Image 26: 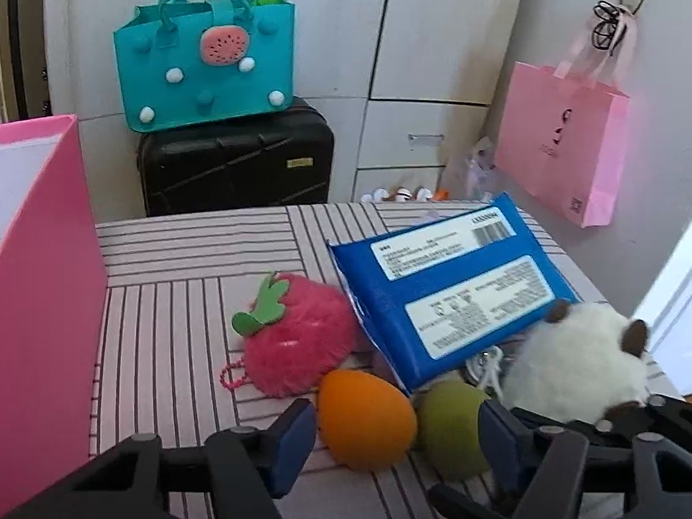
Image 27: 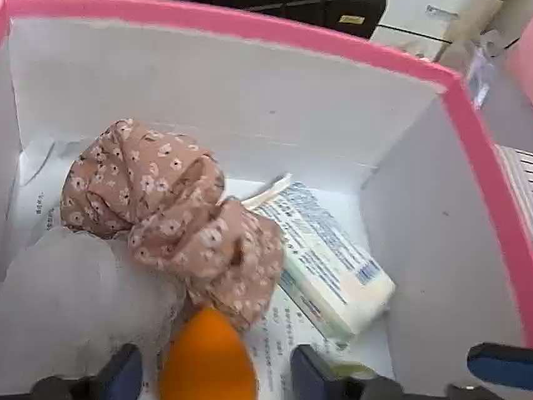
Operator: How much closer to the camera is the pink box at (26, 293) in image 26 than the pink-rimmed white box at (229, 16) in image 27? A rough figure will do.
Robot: 48 mm
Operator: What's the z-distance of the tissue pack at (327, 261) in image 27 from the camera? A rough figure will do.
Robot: 225 mm
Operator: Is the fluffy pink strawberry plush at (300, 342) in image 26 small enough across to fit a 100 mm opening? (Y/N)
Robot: Y
